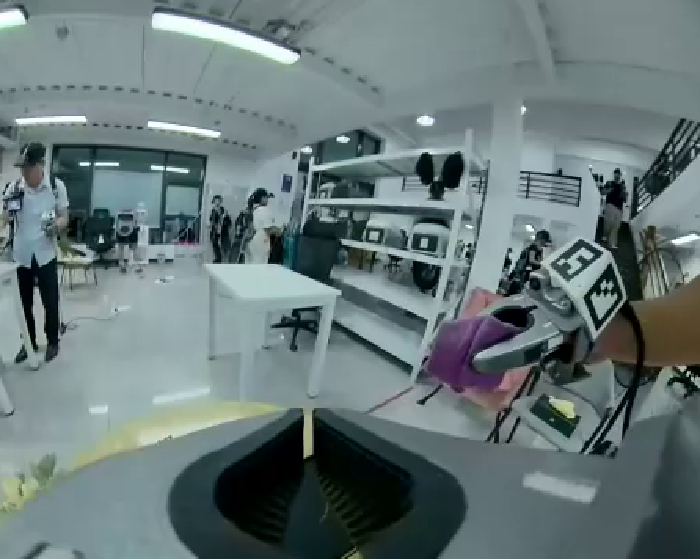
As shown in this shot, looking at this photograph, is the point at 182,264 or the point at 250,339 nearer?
the point at 250,339

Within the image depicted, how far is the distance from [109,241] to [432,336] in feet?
18.44

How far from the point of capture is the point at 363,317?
290.7cm

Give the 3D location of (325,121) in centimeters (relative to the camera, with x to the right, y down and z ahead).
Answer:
(-31.7, -264.7, 360.0)

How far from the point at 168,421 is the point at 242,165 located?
6147 mm

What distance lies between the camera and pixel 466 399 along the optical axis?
1.89m

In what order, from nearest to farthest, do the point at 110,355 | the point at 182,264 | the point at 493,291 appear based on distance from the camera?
the point at 110,355
the point at 493,291
the point at 182,264

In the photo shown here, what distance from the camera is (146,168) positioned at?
3.78 meters

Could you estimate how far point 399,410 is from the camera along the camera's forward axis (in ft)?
5.31

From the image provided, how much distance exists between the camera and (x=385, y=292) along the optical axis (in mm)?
2374

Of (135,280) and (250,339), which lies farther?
(135,280)

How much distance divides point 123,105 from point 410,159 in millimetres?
3989

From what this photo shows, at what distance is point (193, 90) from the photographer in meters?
2.45

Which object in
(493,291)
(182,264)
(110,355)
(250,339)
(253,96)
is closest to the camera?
(250,339)

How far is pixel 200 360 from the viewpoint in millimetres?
1603

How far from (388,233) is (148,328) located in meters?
2.54

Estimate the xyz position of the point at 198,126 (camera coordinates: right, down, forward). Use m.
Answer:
(-2.459, -2.714, 3.173)

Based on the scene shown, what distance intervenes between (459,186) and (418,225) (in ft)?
1.70

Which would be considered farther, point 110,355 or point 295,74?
point 295,74

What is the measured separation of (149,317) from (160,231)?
11.717 ft

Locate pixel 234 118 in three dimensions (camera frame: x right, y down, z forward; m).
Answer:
(-1.859, -2.841, 3.367)

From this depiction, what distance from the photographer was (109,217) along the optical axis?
9.966 ft

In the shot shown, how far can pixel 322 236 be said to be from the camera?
2.54 meters
